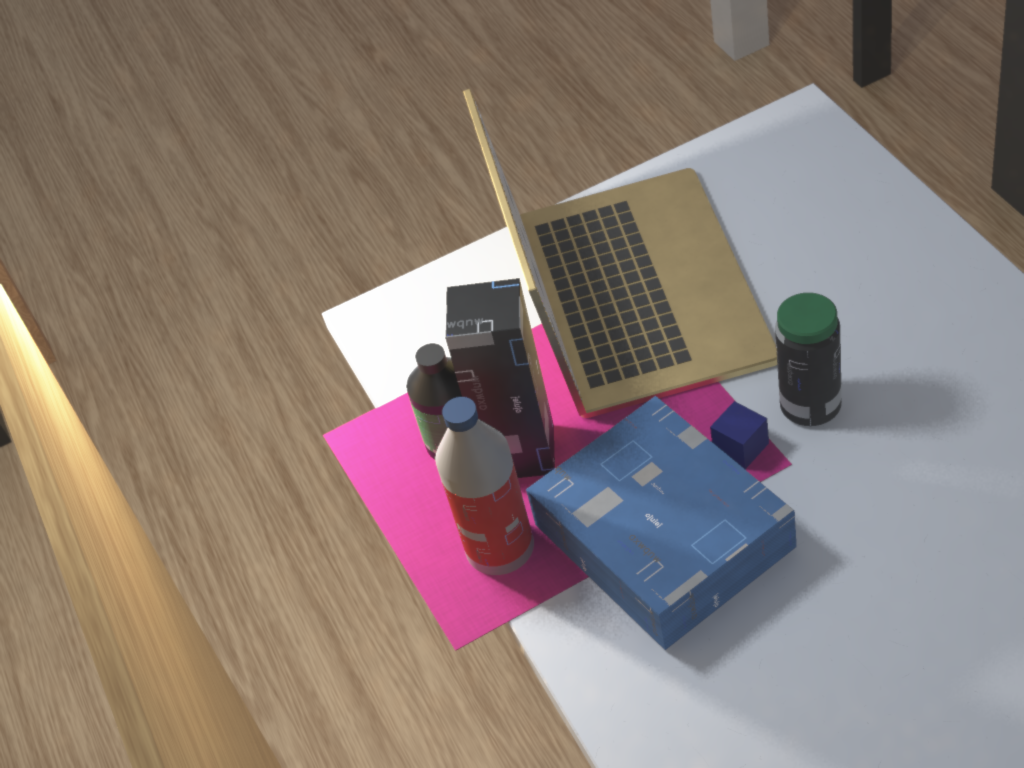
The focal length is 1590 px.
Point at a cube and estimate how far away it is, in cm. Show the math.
Position in the image: (740, 433)
Edges: (721, 415), (762, 449)
Span in pixels = sqrt((762 - 721)**2 + (449 - 415)**2) = 53 px
Actual span ~ 5.4 cm
Depth = focal length * actual span / span in pixels = 1590 * 5.4 / 53 = 162.0 cm
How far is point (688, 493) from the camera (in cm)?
150.1
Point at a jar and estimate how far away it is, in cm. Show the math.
Position in the image: (809, 359)
Edges: (777, 359), (840, 358)
Span in pixels = sqrt((840 - 777)**2 + (359 - 358)**2) = 63 px
Actual span ~ 6.0 cm
Depth = focal length * actual span / span in pixels = 1590 * 6.0 / 63 = 151.4 cm
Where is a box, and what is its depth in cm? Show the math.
Position in the image: (662, 520)
Edges: (588, 444), (740, 590)
Span in pixels = sqrt((740 - 588)**2 + (590 - 444)**2) = 211 px
Actual span ~ 20.6 cm
Depth = focal length * actual span / span in pixels = 1590 * 20.6 / 211 = 155.2 cm
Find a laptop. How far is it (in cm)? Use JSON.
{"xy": [635, 288], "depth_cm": 175.4}
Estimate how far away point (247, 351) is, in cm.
301.9
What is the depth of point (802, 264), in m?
1.755
